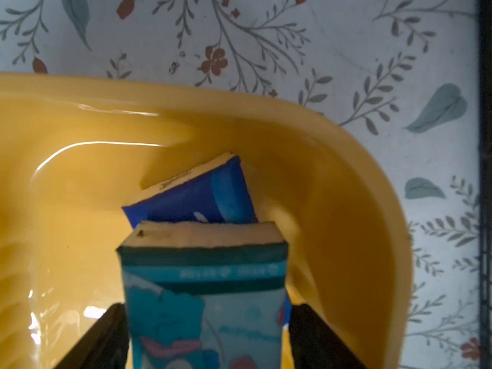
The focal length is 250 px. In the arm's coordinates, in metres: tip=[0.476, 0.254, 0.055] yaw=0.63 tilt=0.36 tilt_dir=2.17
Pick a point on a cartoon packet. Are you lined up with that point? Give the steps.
Cartoon packet: pixel (205, 274)
Going straight down, the gripper lands at: (214, 316)
Gap right in the image: about -0.003 m
Gap up in the image: about 0.027 m
Image right, in the arm's axes = (cos(yaw), sin(yaw)) = (cos(0.63), sin(0.63)) = (0.808, 0.589)
Image up, in the arm's axes = (-sin(yaw), cos(yaw)) = (-0.589, 0.808)
Move = gap right * image right + gap up * image up = -0.003 * (0.808, 0.589) + 0.027 * (-0.589, 0.808) = (-0.018, 0.020) m
Goal = tip + move = (0.476, 0.254) + (-0.018, 0.020) = (0.458, 0.274) m
Length of the move = sqrt((-0.018)^2 + 0.020^2) = 0.027 m
Lined up (within 0.02 m)? 0.027 >= 0.02, so no
